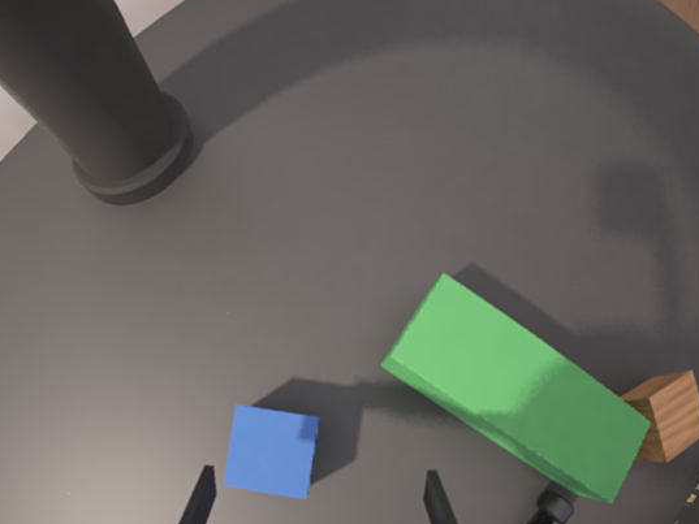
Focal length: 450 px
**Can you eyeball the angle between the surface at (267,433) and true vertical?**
Roughly 90 degrees

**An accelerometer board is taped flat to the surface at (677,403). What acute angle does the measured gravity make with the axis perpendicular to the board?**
Roughly 0 degrees

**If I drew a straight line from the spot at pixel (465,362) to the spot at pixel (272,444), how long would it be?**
Roughly 10.2 cm

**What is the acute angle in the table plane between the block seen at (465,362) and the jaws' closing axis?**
Roughly 34 degrees

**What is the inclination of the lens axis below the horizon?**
Roughly 71 degrees

